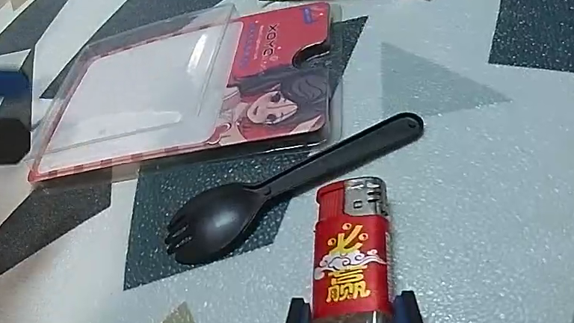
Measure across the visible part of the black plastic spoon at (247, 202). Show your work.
Real size ≈ 9.4 cm
Opposite edges: (168, 250), (385, 119)
Size in pixels = sqrt((385 - 168)^2 + (250 - 119)^2) = 253 px
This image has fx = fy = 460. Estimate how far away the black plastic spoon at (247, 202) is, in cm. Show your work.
Distance = focal length * real size / size in pixels = 460 * 9.4 / 253 = 17.1 cm
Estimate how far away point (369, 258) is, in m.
0.132
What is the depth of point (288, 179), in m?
0.166
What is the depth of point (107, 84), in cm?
23.2
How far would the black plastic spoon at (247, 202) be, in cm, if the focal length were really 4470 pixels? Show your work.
Distance = focal length * real size / size in pixels = 4470 * 9.4 / 253 = 166.1 cm
